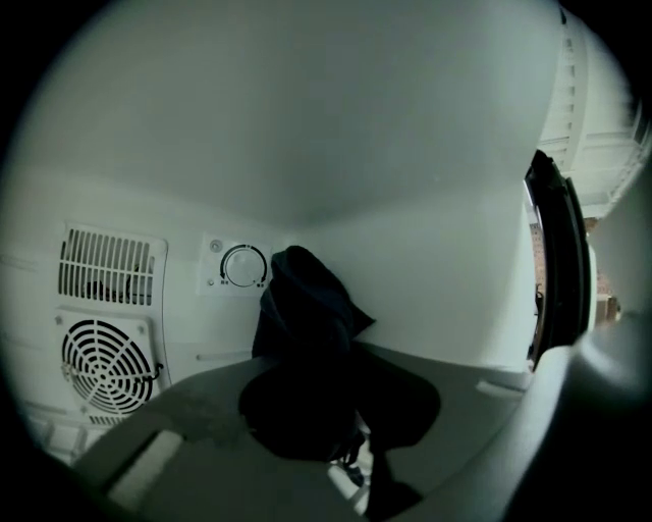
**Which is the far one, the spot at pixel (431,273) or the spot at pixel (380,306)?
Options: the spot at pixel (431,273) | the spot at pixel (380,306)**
the spot at pixel (380,306)

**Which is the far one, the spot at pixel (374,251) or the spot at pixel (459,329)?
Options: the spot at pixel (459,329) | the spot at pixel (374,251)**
the spot at pixel (374,251)

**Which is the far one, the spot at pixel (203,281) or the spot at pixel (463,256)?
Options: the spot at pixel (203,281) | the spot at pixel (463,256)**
the spot at pixel (203,281)

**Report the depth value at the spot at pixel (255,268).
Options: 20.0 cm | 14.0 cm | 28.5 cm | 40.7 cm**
14.0 cm

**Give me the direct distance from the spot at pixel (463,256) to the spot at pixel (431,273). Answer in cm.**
2.1 cm

